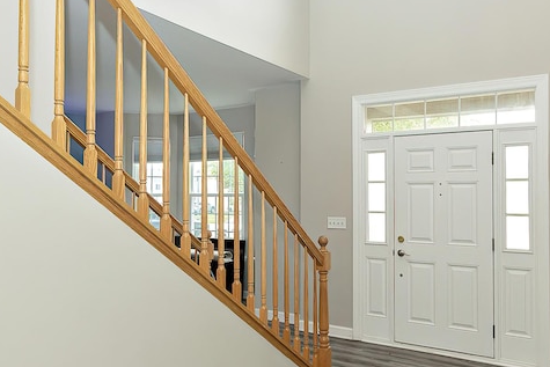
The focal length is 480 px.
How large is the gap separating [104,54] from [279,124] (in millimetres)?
1923

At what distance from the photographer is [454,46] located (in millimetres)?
4101

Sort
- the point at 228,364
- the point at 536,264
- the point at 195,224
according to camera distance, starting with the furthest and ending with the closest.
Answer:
the point at 195,224 > the point at 536,264 > the point at 228,364

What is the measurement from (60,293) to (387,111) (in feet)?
12.0

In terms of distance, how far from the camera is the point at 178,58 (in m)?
4.11

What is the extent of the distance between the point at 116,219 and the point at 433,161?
3247 millimetres

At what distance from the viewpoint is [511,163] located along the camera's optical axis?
3.91 m

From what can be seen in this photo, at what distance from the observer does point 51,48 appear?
2.08 meters

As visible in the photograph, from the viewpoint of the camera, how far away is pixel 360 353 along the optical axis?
4.18m

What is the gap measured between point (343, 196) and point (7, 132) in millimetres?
3619

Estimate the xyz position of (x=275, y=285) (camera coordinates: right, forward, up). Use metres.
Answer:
(0.00, 2.54, -0.54)

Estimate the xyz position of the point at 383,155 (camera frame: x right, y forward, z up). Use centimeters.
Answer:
(103, 450, 26)

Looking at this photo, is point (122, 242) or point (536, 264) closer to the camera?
point (122, 242)

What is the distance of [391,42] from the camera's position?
4.40m

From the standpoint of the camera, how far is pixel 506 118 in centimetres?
393

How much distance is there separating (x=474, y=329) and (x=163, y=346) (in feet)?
10.2

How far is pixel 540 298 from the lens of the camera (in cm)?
373

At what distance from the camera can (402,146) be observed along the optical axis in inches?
173

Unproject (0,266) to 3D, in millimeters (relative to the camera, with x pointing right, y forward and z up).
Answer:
(-734, 1301, -223)

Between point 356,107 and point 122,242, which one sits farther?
point 356,107

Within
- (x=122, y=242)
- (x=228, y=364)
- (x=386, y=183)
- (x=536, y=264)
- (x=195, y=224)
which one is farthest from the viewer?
(x=195, y=224)

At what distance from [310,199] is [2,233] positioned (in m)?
3.72

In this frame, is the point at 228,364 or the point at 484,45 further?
the point at 484,45
